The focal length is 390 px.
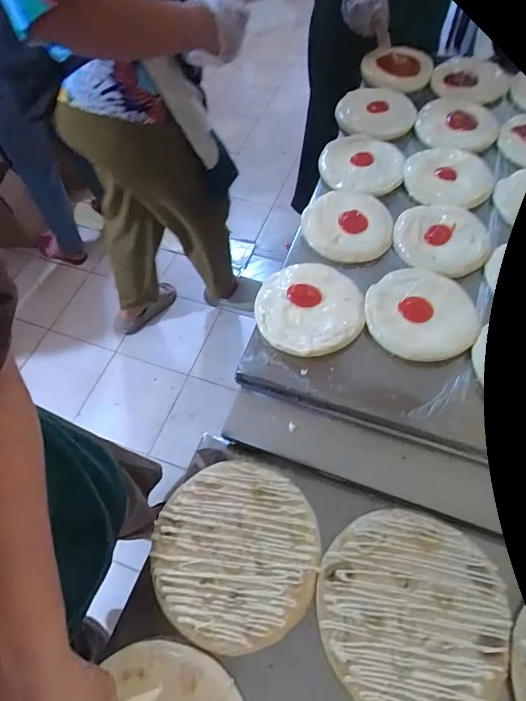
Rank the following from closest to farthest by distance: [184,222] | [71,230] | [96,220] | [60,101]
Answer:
[60,101] → [184,222] → [71,230] → [96,220]

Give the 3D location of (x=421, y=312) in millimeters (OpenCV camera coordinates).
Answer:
(223, -54, 552)

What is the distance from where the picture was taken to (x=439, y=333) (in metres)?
0.534

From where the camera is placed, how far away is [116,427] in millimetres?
1323

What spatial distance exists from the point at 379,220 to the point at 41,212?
1.518 metres

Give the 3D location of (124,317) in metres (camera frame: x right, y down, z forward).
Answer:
(-0.516, -0.124, 1.462)

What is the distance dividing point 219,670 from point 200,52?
2.855 feet

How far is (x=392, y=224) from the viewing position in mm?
639

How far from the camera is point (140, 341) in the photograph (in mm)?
1470

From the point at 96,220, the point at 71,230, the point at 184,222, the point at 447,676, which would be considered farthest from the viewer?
the point at 96,220

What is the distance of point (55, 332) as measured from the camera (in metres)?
1.521

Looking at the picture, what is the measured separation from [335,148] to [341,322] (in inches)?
15.89

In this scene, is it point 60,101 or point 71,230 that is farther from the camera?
point 71,230

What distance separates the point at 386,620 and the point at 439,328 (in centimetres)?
35.9

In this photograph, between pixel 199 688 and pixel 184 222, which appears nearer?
pixel 199 688

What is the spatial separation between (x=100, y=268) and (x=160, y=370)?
0.563 meters

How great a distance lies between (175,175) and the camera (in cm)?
89.0

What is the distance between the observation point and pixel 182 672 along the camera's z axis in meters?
0.422

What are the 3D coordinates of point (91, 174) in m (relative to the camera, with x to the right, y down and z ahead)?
(-0.665, -0.680, 1.521)

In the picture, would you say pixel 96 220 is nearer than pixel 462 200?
No

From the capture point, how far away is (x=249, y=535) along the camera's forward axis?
47.9 centimetres

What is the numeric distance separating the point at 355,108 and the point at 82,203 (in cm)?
146.0

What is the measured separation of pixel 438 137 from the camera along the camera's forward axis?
0.777 meters
